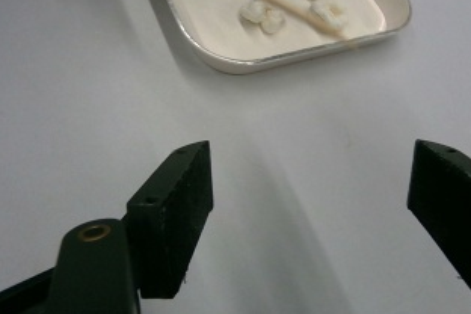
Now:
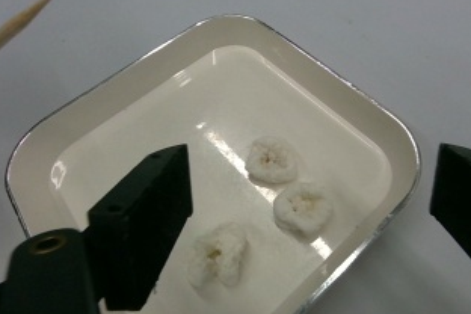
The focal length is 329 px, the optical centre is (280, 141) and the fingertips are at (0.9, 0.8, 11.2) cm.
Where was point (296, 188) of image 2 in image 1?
[328, 2]
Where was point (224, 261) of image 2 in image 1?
[273, 13]
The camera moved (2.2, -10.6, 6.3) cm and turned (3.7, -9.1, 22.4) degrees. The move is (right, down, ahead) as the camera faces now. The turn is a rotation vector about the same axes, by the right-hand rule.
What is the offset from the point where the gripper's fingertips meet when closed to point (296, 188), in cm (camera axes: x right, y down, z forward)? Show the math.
Same point in image 1: (328, 2)
Lens distortion: small
Corrected for the turn = (328, 2) rotated by (-3.7, 9.1, -22.4) degrees = (326, 5)
Disparity in y = 5 - 188 = -183 px
Pixels from centre = 5 - 141 = -136 px
Depth = (focal length * move down - pixels from centre * move ahead) / disparity = (329 * (-10.6) - (-136) * 6.3) / (-183) = (-3487.4 - (-856.8)) / (-183) = -2630.6 / (-183) = 14.4 cm
Right of the camera = (x - centre x) * depth / focal length = (296 - 280) * 14.4 / 329 = 0.7 cm
Down from the camera = (y - centre y) * depth / focal length = (188 - 141) * 14.4 / 329 = 2.1 cm
Offset = (right, down, depth) - fingertips = (0.7, 2.1, 14.4) - (0.9, 0.8, 11.2) = (-0.2, 1.3, 3.2) cm
Would closing now pinch that exact spot? no
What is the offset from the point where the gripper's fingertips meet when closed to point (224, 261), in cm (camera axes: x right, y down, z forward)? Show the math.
Same point in image 1: (273, 13)
Lens distortion: small
Corrected for the turn = (273, 13) rotated by (-3.7, 9.1, -22.4) degrees = (280, 39)
Disparity in y = 39 - 261 = -222 px
Pixels from centre = 39 - 141 = -102 px
Depth = (focal length * move down - pixels from centre * move ahead) / disparity = (329 * (-10.6) - (-102) * 6.3) / (-222) = (-3487.4 - (-642.6)) / (-222) = -2844.8 / (-222) = 12.8 cm
Right of the camera = (x - centre x) * depth / focal length = (224 - 280) * 12.8 / 329 = -2.2 cm
Down from the camera = (y - centre y) * depth / focal length = (261 - 141) * 12.8 / 329 = 4.7 cm
Offset = (right, down, depth) - fingertips = (-2.2, 4.7, 12.8) - (0.9, 0.8, 11.2) = (-3.1, 3.9, 1.6) cm
Would closing now pinch that exact spot? no
